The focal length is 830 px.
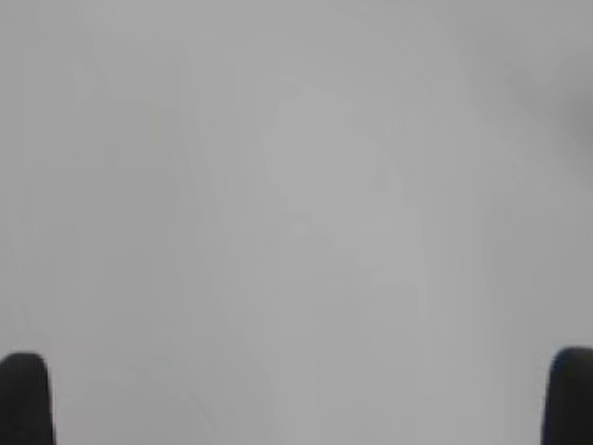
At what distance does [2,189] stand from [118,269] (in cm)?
9.2

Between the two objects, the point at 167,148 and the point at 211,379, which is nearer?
the point at 211,379

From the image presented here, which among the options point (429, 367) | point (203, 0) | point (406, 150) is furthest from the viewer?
point (203, 0)

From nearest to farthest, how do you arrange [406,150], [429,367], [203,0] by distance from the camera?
[429,367]
[406,150]
[203,0]

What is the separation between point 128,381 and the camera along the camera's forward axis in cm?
37.8

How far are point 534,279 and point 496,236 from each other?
0.096 feet

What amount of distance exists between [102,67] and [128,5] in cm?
6.5

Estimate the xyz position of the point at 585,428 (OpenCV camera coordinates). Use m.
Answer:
(0.036, 0.025, 0.107)

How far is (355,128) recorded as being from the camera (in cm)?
47.3

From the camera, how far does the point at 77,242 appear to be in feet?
1.415

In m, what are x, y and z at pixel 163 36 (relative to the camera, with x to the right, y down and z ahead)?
(-0.087, -0.121, 0.537)

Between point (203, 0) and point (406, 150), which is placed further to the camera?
point (203, 0)

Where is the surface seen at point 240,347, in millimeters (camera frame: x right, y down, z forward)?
(-26, 57, 387)

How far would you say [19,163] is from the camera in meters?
0.469

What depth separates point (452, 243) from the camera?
417 millimetres

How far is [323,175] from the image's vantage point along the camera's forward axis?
45.1cm

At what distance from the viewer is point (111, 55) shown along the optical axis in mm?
528

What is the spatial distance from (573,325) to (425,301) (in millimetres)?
66

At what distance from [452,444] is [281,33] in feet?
0.948

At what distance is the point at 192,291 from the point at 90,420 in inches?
3.00

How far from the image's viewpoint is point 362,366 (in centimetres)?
37.7

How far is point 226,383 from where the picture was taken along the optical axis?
14.77 inches

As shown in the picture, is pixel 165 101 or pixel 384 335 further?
pixel 165 101
